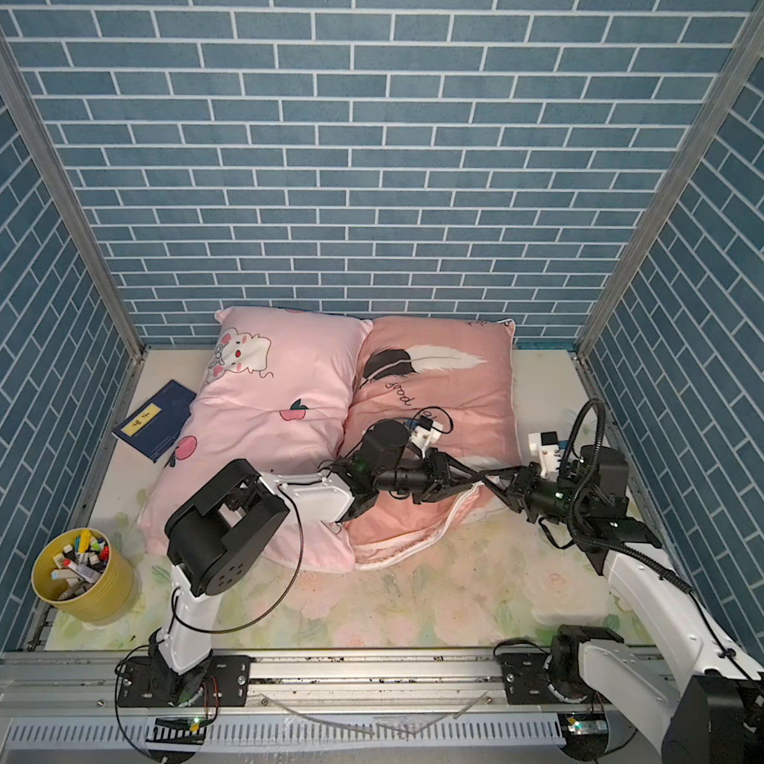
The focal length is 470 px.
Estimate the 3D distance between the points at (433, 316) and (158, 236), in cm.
67.7
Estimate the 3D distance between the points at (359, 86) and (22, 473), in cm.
89.1
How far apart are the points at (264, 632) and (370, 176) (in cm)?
86.6
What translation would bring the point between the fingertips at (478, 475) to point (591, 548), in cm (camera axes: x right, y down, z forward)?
9.0, 5.9, -20.1
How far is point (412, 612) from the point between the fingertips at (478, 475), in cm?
26.7
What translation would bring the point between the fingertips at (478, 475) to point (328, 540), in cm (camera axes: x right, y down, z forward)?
-26.1, 11.6, 0.5
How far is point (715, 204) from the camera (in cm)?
83.7
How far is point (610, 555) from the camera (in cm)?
58.4
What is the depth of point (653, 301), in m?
1.00
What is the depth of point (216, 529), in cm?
52.1
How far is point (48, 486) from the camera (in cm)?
89.9
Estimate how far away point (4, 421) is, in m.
0.78
